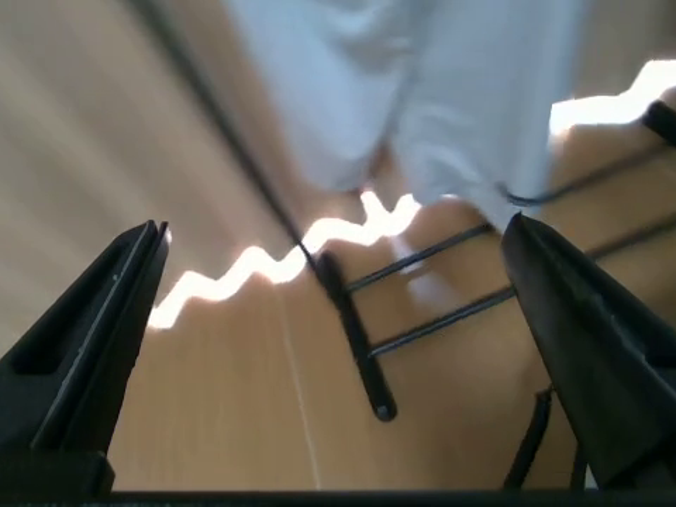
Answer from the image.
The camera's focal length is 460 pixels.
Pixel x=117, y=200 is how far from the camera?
About 83.3 centimetres from the camera.
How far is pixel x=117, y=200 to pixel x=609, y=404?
It comes to 86.7 centimetres.
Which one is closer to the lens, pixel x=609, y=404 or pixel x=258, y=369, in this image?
That's pixel x=609, y=404.
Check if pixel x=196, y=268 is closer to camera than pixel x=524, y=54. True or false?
False
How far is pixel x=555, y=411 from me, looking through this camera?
It's 73.8 centimetres away.
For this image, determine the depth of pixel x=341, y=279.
It's roughly 98.6 centimetres from the lens.
